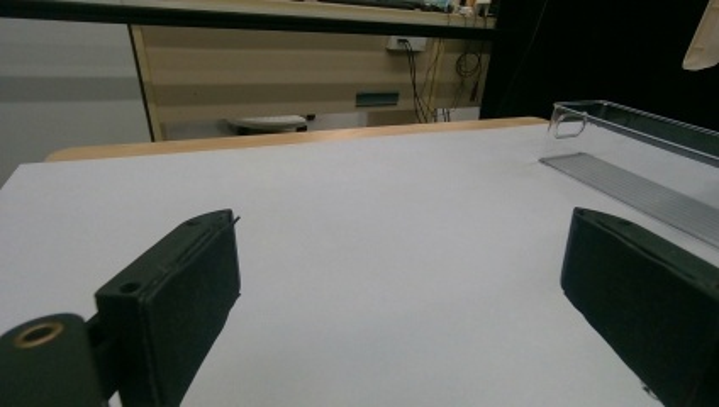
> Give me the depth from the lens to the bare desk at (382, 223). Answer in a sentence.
The range from the camera to the bare desk at (382, 223) is 31.4 centimetres.
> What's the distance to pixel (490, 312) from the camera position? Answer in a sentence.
In this image, the depth of pixel (490, 312) is roughly 23.1 centimetres.
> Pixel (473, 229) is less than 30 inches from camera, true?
yes
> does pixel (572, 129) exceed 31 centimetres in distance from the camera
yes
